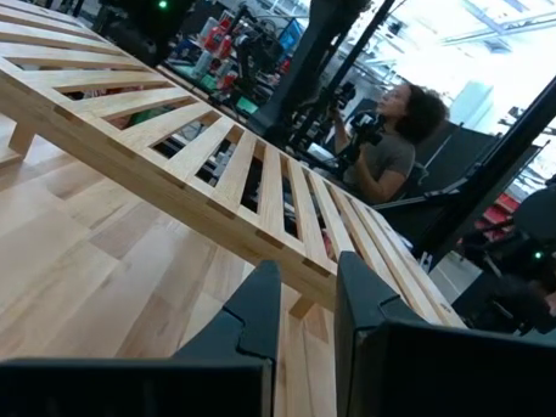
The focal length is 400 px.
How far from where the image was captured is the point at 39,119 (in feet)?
0.560

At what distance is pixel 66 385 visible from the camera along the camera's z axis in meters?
0.034

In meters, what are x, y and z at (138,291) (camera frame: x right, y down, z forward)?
(-0.134, 0.079, 0.364)

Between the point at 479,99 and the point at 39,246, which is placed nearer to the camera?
the point at 39,246

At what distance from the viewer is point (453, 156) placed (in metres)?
3.848

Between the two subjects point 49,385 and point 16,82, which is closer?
point 49,385

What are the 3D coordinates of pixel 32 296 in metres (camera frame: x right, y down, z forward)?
(-0.188, 0.067, 0.285)

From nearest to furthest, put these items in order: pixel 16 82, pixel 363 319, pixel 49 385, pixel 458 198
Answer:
pixel 49 385 → pixel 363 319 → pixel 16 82 → pixel 458 198

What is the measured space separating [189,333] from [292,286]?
0.647 feet

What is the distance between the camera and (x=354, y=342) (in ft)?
0.218

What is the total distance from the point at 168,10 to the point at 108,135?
416 mm

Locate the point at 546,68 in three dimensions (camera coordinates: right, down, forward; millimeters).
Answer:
(2882, -1507, 4479)

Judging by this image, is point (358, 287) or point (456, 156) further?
point (456, 156)

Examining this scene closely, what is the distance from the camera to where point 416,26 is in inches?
192.52

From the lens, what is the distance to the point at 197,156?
223 mm

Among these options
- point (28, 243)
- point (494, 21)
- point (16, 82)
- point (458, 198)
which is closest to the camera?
point (16, 82)

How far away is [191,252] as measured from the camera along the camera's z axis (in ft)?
1.611

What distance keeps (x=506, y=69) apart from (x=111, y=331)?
5.480 meters

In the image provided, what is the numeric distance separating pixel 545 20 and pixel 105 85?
17.542 feet

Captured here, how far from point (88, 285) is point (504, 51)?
553.2 cm

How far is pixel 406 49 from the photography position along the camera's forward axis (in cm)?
497.5

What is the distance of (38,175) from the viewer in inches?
16.86

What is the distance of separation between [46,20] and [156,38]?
23.3 cm
